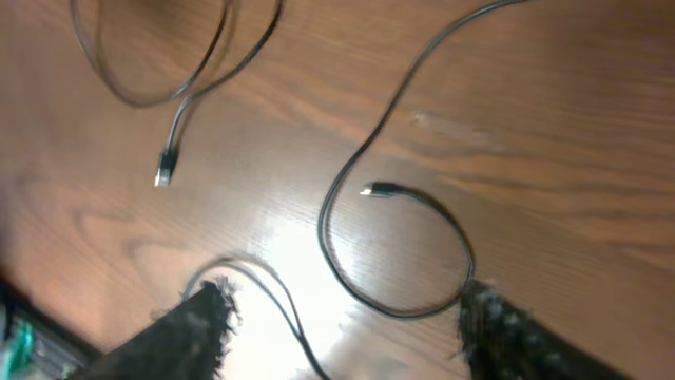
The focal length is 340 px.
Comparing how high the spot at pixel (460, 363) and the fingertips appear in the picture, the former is lower.
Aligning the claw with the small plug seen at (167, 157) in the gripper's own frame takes 19.4 centimetres left and 5.9 centimetres down.
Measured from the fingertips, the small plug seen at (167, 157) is 35.9 centimetres away.
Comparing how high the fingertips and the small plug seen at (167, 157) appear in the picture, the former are lower.
